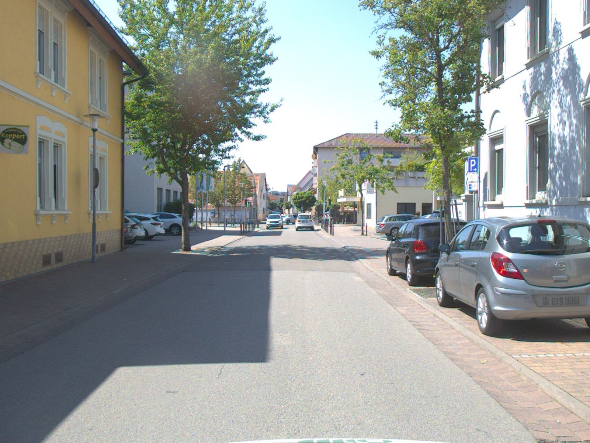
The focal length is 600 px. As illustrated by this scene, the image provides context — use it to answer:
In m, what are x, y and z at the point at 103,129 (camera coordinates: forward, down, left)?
(21.73, -3.16, 6.91)

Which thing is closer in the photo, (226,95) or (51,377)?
(51,377)

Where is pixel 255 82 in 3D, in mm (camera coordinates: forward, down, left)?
(24127, -5344, 1603)

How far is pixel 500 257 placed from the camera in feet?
24.8

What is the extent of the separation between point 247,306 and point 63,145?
945cm

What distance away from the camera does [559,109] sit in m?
12.5

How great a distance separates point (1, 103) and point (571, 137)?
1229 cm

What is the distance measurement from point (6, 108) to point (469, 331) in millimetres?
11233

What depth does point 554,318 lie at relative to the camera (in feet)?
23.7

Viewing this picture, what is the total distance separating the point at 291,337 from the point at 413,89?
6623 millimetres

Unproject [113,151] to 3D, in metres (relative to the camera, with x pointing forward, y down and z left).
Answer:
(22.98, -2.53, 6.94)

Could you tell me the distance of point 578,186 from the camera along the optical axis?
464 inches

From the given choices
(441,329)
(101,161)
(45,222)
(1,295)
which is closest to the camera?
(441,329)

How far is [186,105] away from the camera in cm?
2379

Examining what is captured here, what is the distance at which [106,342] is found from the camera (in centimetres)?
843

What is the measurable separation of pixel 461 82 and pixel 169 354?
803 cm

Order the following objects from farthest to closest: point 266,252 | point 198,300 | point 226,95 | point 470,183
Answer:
point 226,95, point 266,252, point 470,183, point 198,300

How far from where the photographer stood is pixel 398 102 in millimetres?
12627

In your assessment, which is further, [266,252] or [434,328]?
[266,252]

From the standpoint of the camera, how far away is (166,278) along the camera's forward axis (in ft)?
54.1

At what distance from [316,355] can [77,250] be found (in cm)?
1328

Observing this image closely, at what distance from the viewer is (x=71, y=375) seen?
22.4 feet

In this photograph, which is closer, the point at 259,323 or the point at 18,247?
the point at 259,323
